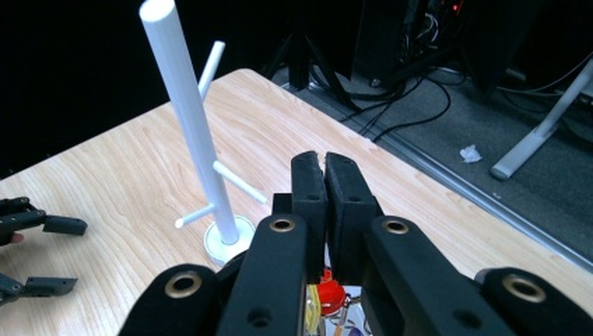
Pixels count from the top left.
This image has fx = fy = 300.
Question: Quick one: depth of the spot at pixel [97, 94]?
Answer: I'd say 81.8 cm.

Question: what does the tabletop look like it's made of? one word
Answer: Wood

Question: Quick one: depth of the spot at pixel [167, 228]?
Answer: The spot at pixel [167, 228] sits about 36.7 cm away.

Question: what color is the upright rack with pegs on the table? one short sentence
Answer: The rack is white.

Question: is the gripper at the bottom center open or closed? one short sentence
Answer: The gripper looks closed, with its fingertips together.

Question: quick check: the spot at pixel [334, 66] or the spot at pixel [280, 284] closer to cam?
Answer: The spot at pixel [280, 284] is closer.

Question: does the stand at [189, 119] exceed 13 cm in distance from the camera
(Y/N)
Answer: Y

